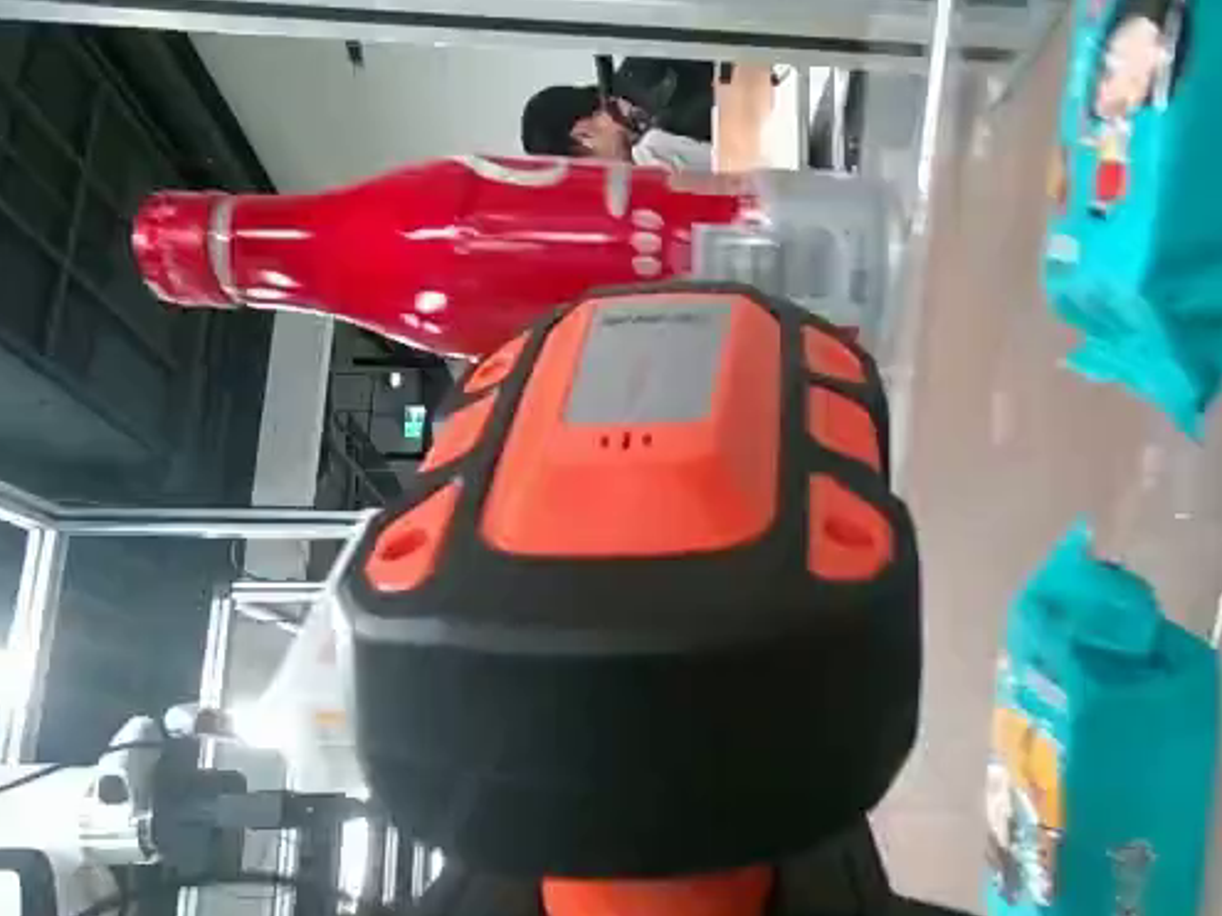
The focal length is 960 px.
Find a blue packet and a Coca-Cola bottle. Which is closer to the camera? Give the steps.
Blue packet: pixel (1215, 23), depth ~ 15.5 cm
Coca-Cola bottle: pixel (438, 253), depth ~ 23.2 cm
Comparison: 15.5 < 23.2
Closer: blue packet
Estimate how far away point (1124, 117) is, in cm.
17.1
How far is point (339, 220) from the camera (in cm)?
23.3
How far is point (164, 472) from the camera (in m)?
4.916
